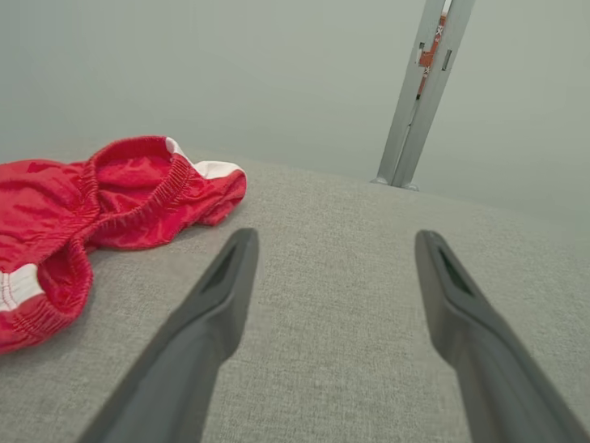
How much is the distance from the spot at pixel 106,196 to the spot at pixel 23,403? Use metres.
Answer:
approximately 0.14 m
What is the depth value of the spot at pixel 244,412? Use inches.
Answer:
approximately 8 in
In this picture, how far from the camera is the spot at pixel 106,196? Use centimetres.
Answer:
approximately 29 cm
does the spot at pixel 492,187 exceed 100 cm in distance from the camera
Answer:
no
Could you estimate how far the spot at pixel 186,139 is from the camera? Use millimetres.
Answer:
approximately 780 mm
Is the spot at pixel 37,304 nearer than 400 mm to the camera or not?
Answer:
yes
